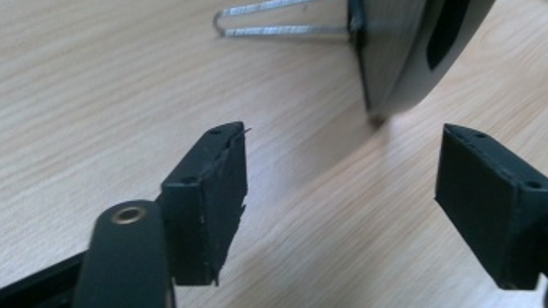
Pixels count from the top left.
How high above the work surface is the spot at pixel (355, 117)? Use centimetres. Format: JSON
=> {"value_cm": 0.0}
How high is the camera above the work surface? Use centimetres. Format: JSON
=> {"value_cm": 12.2}
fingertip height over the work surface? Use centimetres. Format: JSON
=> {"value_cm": 2.8}
